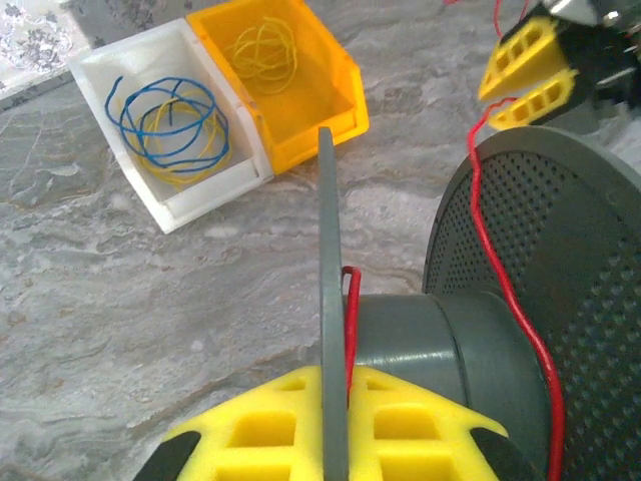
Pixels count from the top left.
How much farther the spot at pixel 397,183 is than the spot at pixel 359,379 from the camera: three hundred sixty-one millimetres.
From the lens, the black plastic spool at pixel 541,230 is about one hundred eleven millimetres away.
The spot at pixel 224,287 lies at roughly three hundred eighty-six millimetres from the camera.
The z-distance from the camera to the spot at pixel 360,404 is seventy-two millimetres.
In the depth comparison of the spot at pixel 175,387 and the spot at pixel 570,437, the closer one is the spot at pixel 570,437.
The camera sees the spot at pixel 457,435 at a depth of sixty-two millimetres.
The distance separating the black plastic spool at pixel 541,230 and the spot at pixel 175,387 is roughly three hundred thirty-seven millimetres.
